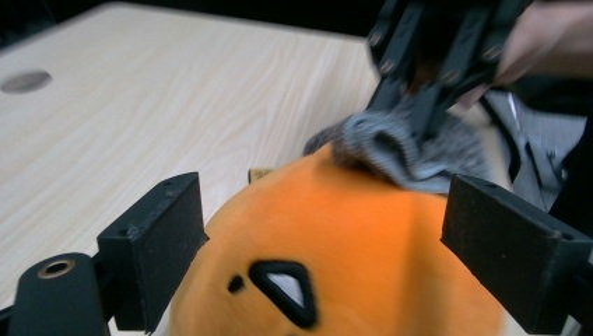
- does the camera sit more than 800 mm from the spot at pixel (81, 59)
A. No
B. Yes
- A. No
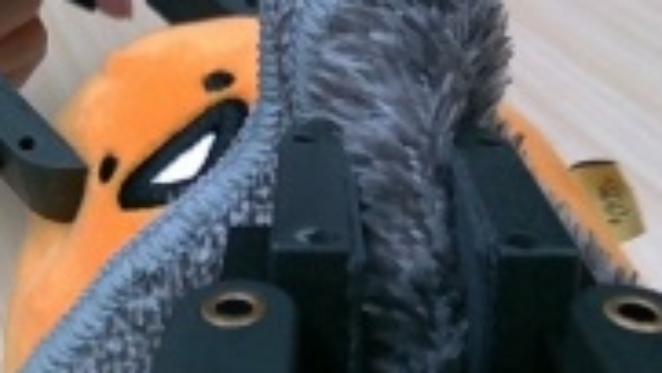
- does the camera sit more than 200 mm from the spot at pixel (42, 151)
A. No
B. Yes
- A. No
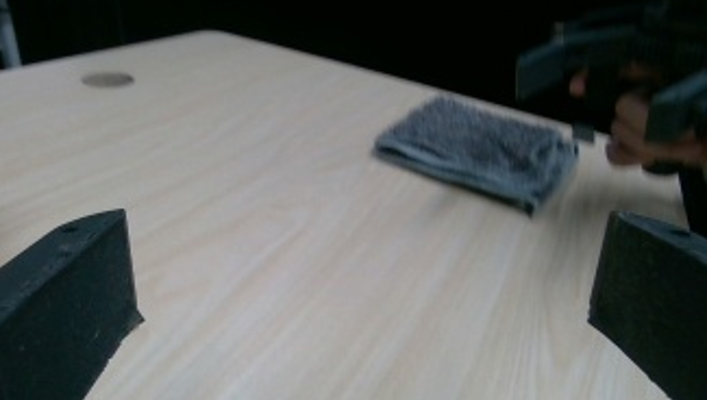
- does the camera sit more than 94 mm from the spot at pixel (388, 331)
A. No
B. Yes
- B. Yes
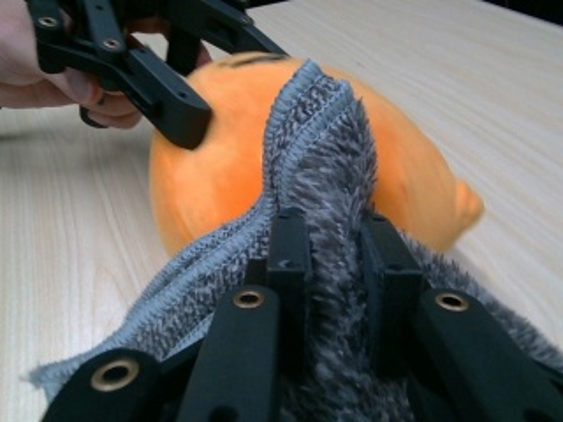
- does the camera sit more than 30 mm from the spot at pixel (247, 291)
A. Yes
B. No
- A. Yes
